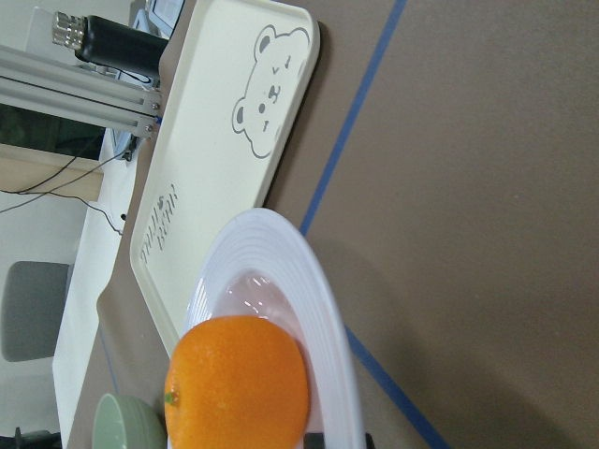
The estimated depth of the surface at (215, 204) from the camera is 46 cm.
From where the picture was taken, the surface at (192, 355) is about 19 cm away.
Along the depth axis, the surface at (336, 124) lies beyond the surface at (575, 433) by 14 cm.
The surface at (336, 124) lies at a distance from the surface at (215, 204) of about 19 cm.
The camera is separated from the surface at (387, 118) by 29 cm.
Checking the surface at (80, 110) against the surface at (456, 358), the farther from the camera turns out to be the surface at (80, 110).
